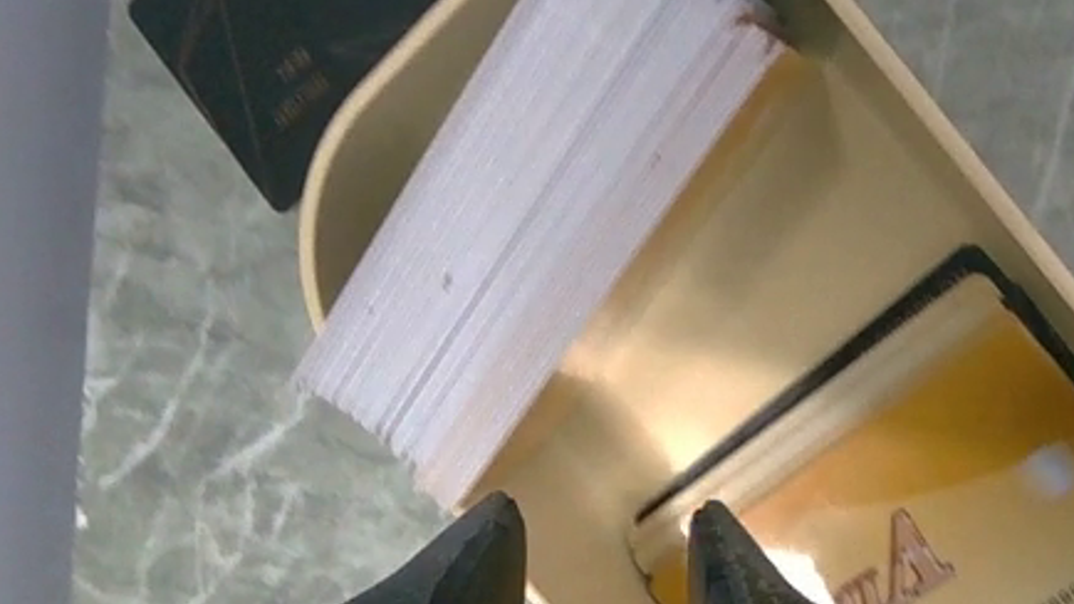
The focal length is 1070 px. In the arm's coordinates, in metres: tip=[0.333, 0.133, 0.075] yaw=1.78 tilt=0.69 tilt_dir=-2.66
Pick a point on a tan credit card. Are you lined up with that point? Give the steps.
Tan credit card: at (946, 486)
Where the gripper would land if it went straight down: (691, 410)
Error right in the picture ≈ 0.049 m
Error up in the picture ≈ -0.008 m
Picture right, in the arm's axes = (cos(yaw), sin(yaw)) = (cos(1.78), sin(1.78)) = (-0.208, 0.978)
Picture up, in the arm's axes = (-sin(yaw), cos(yaw)) = (-0.978, -0.208)
Move = error right × picture right + error up × picture up = 0.049 × (-0.208, 0.978) + (-0.008) × (-0.978, -0.208) = (-0.002, 0.050) m
New position = tip + move = (0.333, 0.133) + (-0.002, 0.050) = (0.331, 0.183) m
Length of the move = √((-0.002)² + 0.050²) = 0.050 m
Lined up (within 0.02 m)? 0.050 ≥ 0.02, so no
